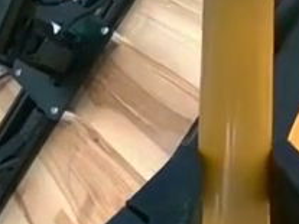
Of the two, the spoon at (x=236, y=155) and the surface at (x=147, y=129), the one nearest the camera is the spoon at (x=236, y=155).
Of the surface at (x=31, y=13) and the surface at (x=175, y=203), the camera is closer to the surface at (x=175, y=203).
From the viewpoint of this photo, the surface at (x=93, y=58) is 21.3 inches away.
